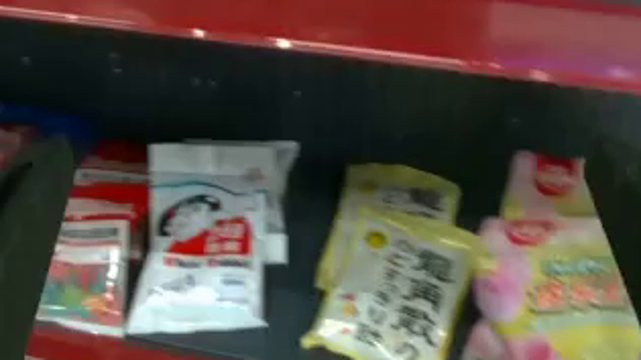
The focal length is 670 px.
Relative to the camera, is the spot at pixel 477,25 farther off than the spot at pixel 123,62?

No

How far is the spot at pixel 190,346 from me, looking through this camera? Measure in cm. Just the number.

64.9

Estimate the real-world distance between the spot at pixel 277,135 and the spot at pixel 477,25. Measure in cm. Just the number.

51.8

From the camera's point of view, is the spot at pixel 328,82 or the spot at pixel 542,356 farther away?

spot at pixel 328,82

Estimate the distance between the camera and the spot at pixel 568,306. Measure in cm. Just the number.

57.1

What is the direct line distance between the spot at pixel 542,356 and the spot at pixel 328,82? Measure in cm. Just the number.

36.4

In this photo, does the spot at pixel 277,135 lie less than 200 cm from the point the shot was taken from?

Yes

